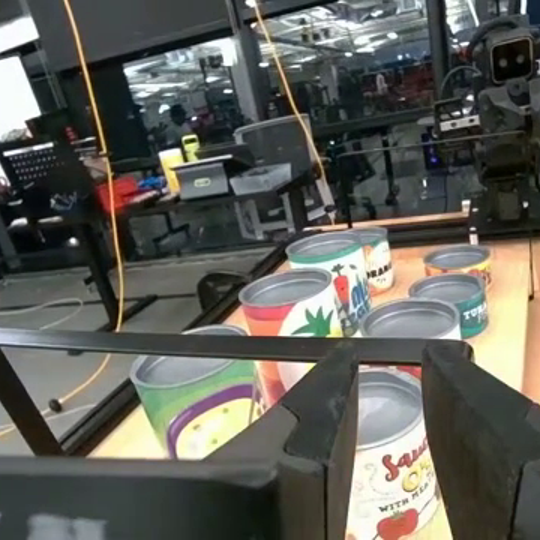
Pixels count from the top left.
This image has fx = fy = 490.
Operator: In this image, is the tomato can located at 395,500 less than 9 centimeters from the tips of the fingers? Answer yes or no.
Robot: No
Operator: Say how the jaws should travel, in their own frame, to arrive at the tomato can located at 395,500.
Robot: 1.3 centimeters right; 11.2 centimeters down; 7.2 centimeters forward
